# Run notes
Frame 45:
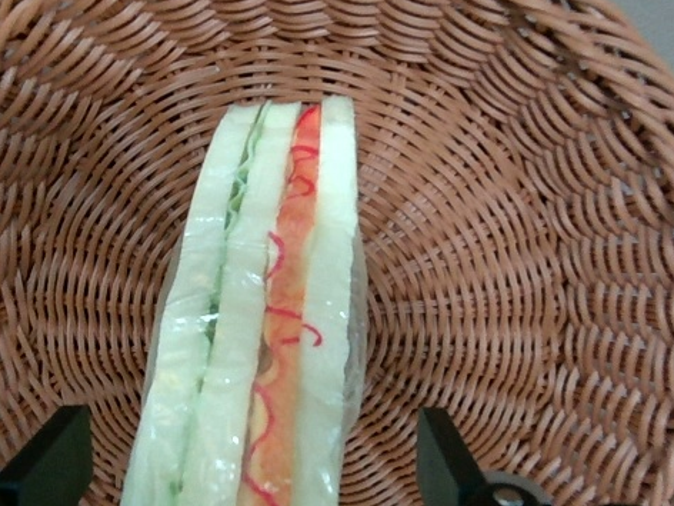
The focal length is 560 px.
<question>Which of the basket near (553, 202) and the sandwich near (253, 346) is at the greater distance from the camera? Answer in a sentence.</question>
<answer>The basket is the more distant one.</answer>
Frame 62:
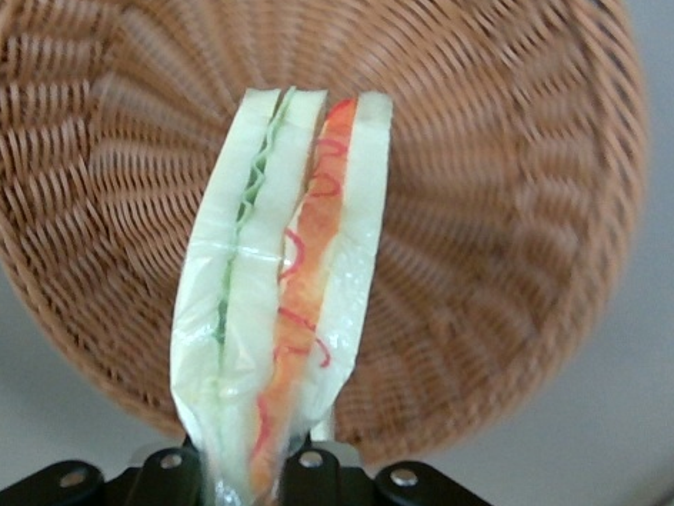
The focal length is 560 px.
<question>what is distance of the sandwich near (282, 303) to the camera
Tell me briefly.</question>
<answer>Close to 13.7 cm.</answer>
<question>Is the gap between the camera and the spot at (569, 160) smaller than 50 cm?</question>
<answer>yep</answer>
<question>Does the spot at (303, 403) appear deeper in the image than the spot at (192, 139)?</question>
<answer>nope</answer>
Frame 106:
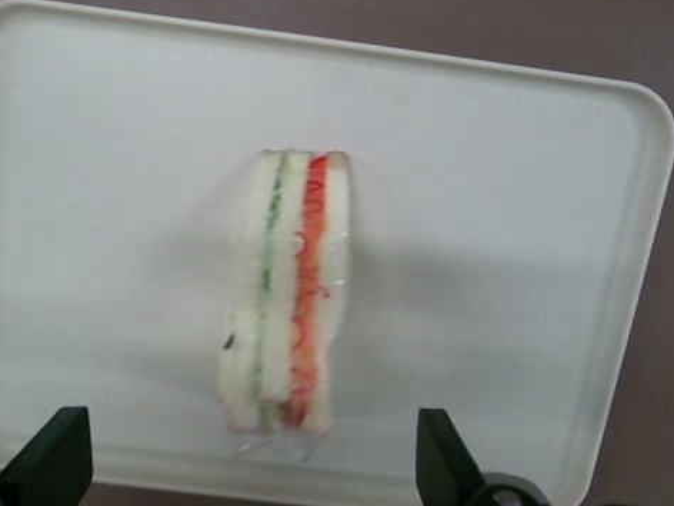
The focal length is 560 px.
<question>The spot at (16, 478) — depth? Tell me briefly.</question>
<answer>Estimated at 11.0 cm.</answer>
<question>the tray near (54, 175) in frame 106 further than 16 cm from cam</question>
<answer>yep</answer>
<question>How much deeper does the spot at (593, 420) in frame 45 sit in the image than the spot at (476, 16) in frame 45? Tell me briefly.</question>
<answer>4.3 cm.</answer>
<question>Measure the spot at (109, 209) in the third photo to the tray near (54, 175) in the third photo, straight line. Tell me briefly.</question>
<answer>approx 3.5 cm</answer>
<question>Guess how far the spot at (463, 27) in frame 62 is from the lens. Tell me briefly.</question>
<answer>24.8 cm.</answer>
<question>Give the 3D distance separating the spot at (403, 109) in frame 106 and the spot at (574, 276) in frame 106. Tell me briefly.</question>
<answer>roughly 13.8 cm</answer>
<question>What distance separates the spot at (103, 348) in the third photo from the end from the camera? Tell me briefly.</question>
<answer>Looks like 22.4 cm.</answer>
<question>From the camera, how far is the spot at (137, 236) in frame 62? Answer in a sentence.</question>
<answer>It's 29.5 cm away.</answer>
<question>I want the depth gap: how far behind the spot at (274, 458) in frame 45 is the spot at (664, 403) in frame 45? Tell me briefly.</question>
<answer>Close to 6.9 cm.</answer>
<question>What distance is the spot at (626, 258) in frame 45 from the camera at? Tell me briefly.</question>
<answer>Roughly 19.8 cm from the viewpoint.</answer>
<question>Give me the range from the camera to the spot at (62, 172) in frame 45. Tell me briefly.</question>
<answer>Roughly 21.2 cm from the viewpoint.</answer>
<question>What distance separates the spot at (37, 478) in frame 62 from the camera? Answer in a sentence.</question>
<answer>The depth is 10.7 cm.</answer>
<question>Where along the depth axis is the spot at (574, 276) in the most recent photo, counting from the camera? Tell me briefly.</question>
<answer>Looks like 32.8 cm.</answer>
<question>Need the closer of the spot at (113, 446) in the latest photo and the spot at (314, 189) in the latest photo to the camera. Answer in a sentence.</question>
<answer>The spot at (314, 189) in the latest photo is closer to the camera.</answer>
